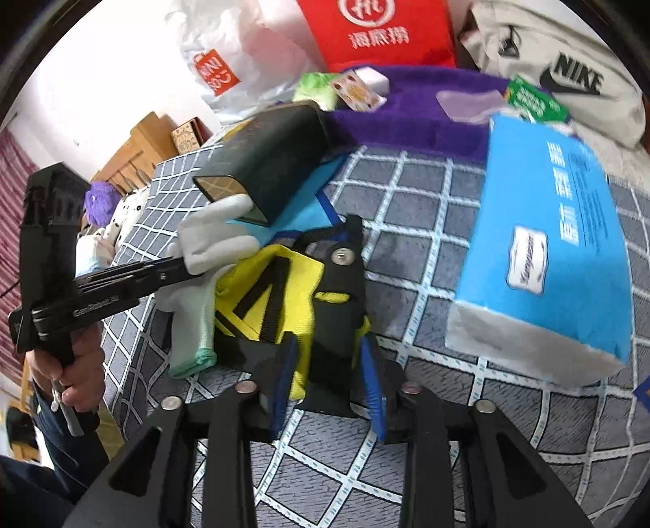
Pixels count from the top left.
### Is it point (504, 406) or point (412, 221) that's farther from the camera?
Point (412, 221).

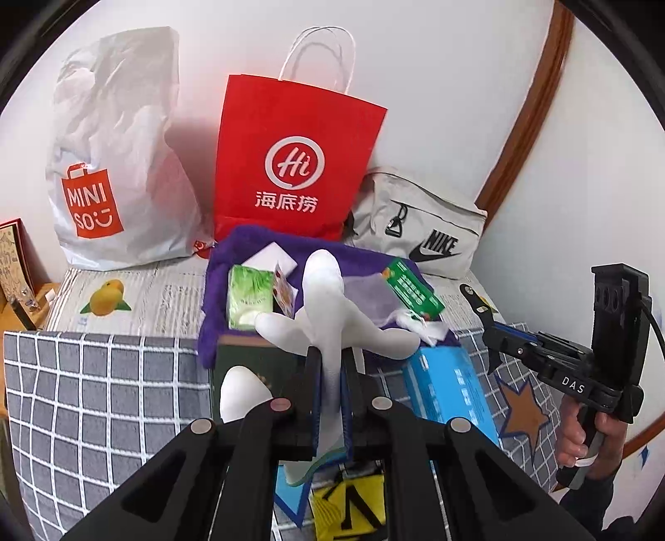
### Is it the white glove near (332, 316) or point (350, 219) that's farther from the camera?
Point (350, 219).

